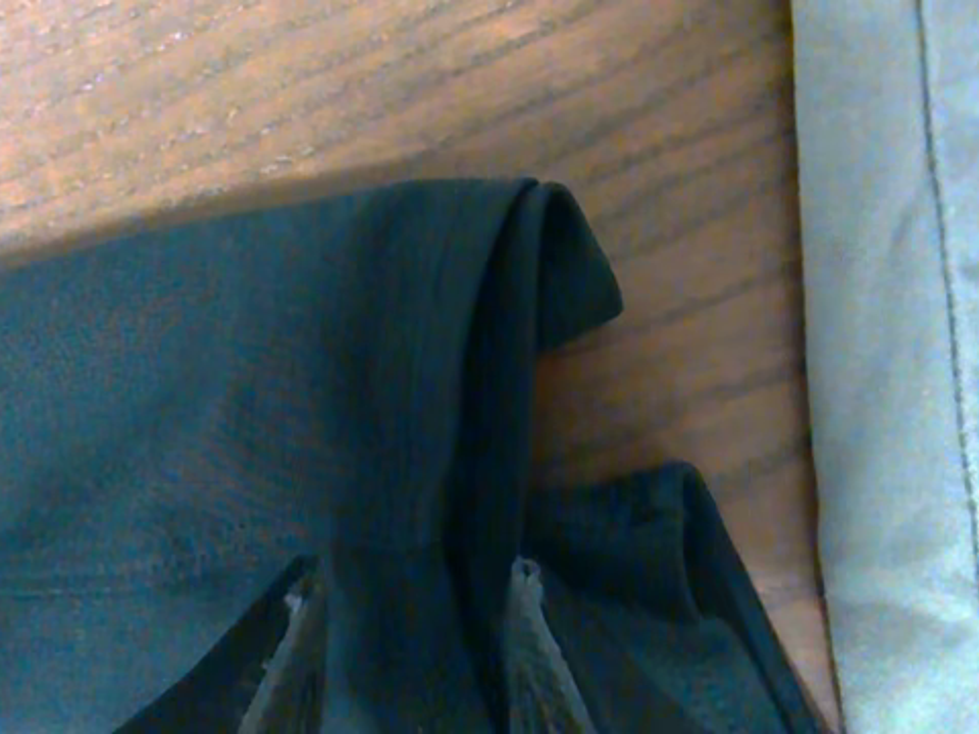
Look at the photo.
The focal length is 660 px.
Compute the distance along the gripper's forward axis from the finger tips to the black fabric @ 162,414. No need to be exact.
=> 3 cm
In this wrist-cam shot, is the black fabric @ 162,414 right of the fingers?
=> no
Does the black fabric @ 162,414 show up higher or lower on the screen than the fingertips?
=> higher
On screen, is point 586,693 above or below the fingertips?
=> below
